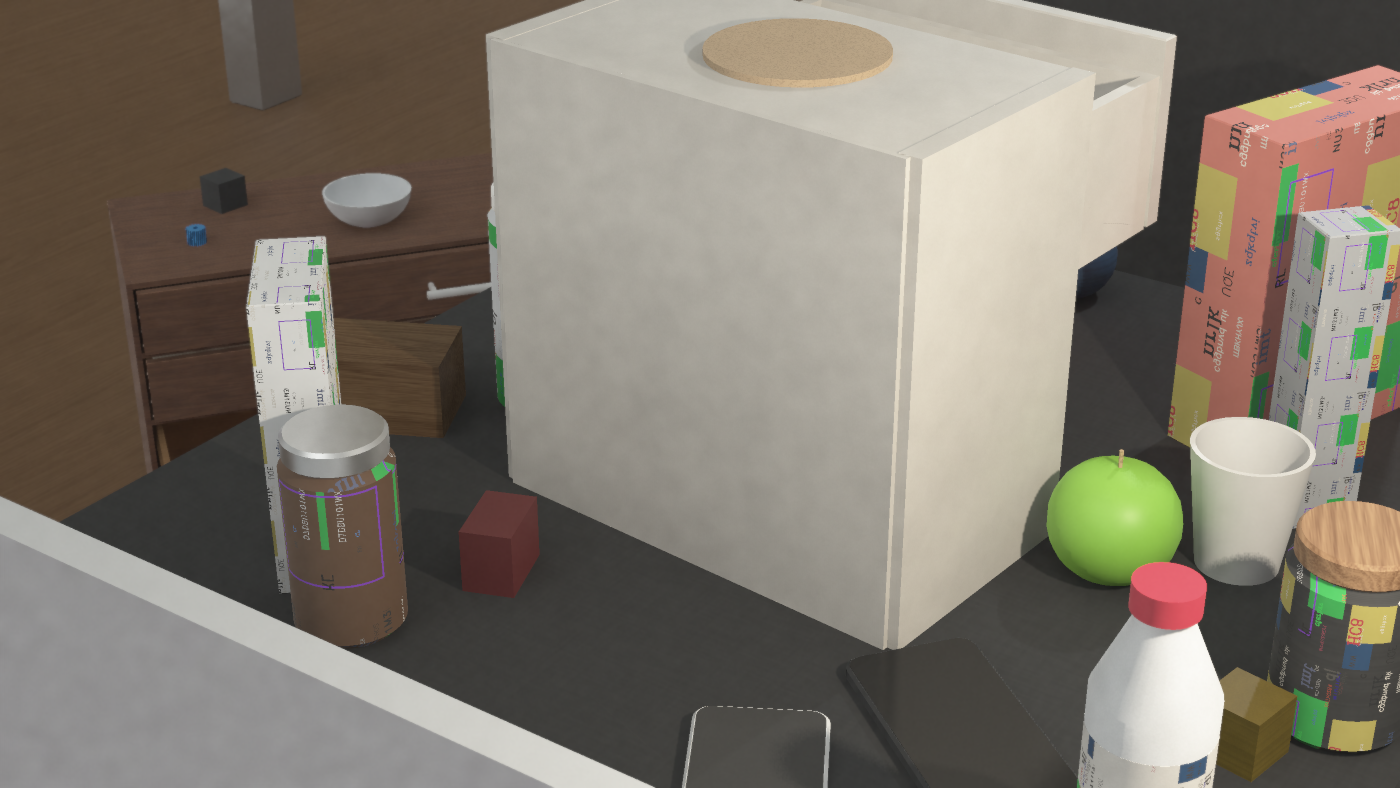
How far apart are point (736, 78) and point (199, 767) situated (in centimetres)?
44.5

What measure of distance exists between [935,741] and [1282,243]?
0.383 meters

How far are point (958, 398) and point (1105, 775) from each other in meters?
0.262

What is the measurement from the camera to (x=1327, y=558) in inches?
38.97

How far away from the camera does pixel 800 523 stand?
111.9cm

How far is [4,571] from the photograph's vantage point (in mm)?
894

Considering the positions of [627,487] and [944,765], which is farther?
[627,487]

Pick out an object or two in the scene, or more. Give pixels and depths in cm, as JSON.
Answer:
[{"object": "block", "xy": [499, 544], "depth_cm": 114.4}, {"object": "box", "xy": [1334, 342], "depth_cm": 116.5}]

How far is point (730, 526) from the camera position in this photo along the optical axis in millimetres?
1156

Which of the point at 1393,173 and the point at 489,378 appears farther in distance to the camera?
the point at 489,378

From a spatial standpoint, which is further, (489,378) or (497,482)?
(489,378)

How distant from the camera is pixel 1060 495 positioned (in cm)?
115.2

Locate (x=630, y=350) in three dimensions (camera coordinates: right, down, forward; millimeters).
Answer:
(-38, -24, 1157)

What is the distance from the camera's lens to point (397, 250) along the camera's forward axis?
105.60 inches

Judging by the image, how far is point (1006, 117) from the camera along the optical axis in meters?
1.029

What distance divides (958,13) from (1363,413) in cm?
33.7

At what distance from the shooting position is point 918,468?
106.9 centimetres

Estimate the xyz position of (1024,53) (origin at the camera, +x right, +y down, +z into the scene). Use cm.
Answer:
(19.2, -20.2, 124.0)
